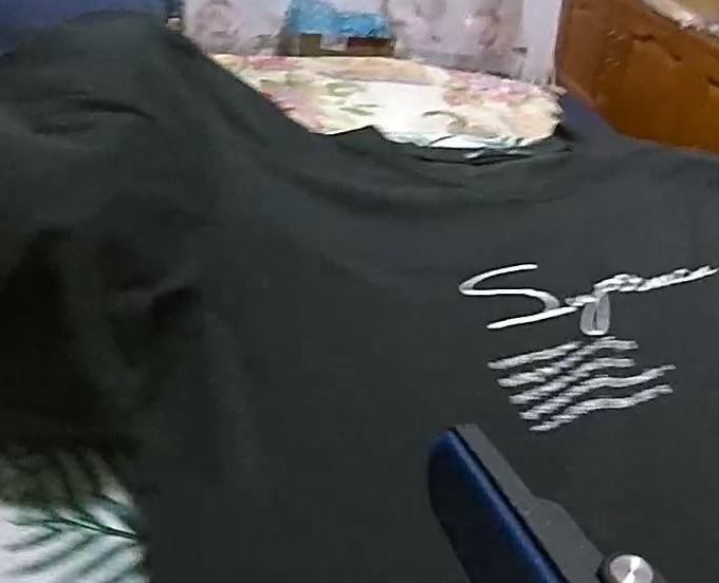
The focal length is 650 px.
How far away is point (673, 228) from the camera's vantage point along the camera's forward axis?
1.423 ft

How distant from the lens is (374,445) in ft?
0.786

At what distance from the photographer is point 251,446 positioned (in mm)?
222

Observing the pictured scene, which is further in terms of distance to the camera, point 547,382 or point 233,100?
point 233,100

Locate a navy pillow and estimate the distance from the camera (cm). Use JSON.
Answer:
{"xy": [21, 10], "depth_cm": 27.9}

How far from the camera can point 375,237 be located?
346mm

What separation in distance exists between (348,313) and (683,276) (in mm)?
238

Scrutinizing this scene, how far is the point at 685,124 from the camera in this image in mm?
1732

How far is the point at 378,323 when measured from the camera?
0.292m

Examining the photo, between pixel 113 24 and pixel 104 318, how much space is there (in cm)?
16.4

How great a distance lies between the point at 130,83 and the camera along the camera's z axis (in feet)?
0.834

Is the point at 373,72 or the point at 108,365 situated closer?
the point at 108,365

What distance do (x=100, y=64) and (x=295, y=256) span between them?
0.123 meters

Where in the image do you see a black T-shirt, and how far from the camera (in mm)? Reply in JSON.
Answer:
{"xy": [381, 390], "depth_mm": 262}

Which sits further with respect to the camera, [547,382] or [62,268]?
[547,382]

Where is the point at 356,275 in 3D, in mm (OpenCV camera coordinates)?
(-1, -8, 311)

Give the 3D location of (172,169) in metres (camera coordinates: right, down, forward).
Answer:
(-0.071, -0.047, 0.242)

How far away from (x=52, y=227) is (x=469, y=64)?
7.515ft

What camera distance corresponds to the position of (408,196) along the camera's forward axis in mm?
388
